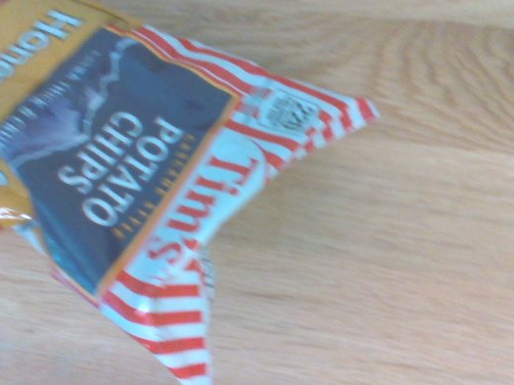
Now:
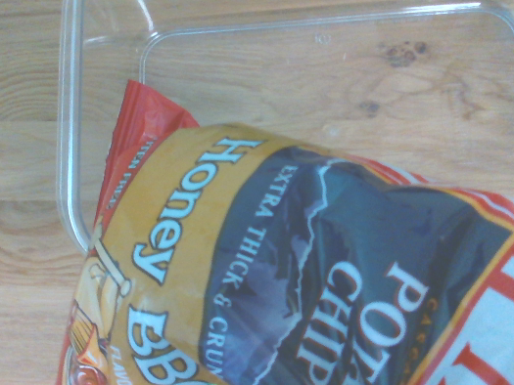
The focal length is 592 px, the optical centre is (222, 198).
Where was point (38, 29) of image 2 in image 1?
out of view
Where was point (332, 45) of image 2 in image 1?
out of view
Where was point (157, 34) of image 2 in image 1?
out of view
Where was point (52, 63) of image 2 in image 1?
out of view
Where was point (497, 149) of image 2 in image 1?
out of view
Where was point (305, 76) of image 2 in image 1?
out of view
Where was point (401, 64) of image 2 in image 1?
out of view
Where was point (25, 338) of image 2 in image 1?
out of view
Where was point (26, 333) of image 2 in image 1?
out of view
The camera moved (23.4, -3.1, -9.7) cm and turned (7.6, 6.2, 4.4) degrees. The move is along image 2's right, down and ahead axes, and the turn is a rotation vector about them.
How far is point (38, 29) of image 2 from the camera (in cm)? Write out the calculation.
In image 1: out of view, so can't triangulate
Depth ≈ 37.7 cm
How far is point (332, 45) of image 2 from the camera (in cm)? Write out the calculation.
In image 1: out of view, so can't triangulate
Depth ≈ 36.5 cm
